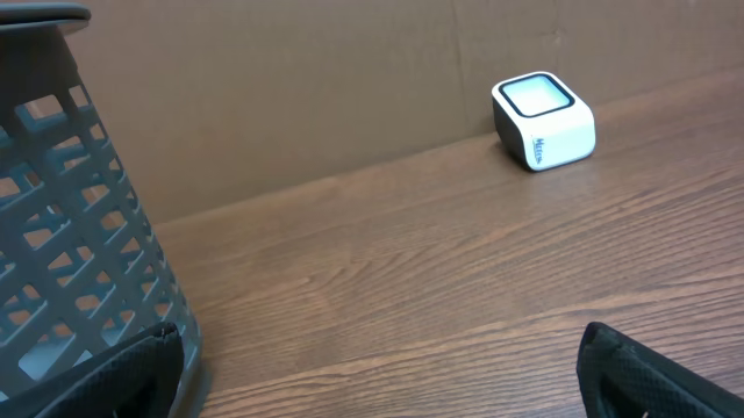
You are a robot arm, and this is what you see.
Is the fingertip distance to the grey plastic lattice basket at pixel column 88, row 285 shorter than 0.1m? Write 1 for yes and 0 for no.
0
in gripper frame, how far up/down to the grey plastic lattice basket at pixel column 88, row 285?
down by 0.053m
